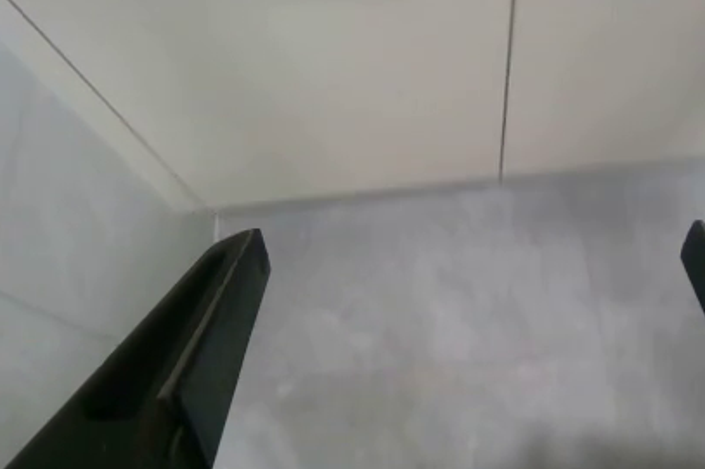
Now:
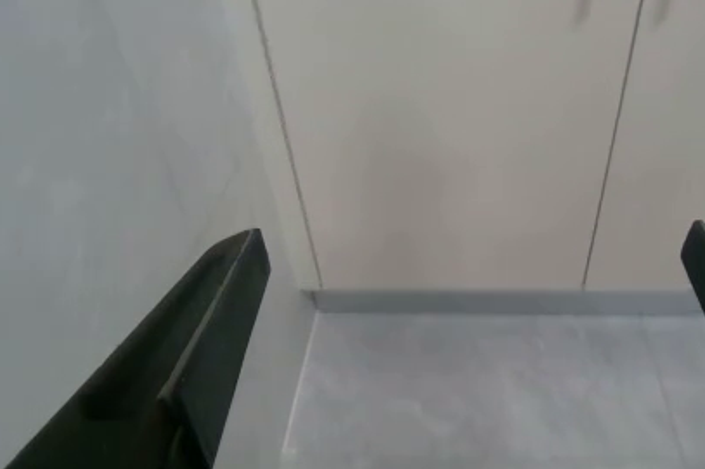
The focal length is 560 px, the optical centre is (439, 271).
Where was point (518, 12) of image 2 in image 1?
out of view
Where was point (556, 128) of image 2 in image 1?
[431, 25]
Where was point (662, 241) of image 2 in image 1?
[585, 123]
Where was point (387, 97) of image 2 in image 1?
[191, 18]
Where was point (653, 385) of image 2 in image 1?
[581, 265]
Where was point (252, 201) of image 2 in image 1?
[66, 174]
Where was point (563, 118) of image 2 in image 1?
[438, 12]
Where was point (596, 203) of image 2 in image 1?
[500, 97]
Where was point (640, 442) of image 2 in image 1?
[564, 331]
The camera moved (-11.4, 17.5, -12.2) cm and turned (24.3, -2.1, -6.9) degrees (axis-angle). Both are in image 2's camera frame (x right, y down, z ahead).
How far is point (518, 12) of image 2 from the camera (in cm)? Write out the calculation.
In image 1: out of view, so can't triangulate
Estimated depth ≈ 57.6 cm
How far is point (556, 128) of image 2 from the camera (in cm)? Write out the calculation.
In image 1: (431, 25)
Lens distortion: small
With the camera's turn undone = (431, 25) rotated by (-24.3, 2.1, 6.9) degrees = (465, 278)
Parallax in y = 278 − 128 = 150 px
Pixels from centre = 278 − 271 = 7 px
Depth = (focal length × move down − pixels from centre × move ahead) / parallax = (560 × 17.5 − 7 × (-12.2)) / 150 = (9800 − (-85.4)) / 150 = 9885.4 / 150 = 65.9 cm
